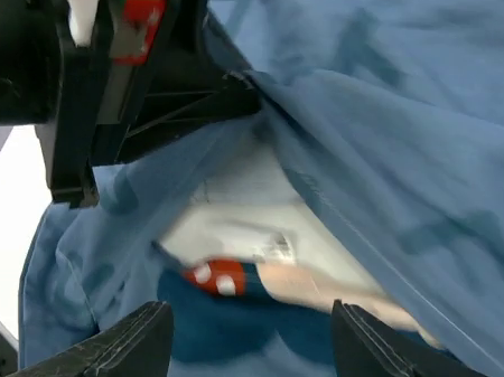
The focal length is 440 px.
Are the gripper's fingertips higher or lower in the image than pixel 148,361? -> Higher.
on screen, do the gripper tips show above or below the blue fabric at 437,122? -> Below.
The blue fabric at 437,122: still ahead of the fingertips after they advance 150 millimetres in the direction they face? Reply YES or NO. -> NO.
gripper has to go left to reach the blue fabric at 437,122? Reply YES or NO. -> NO.
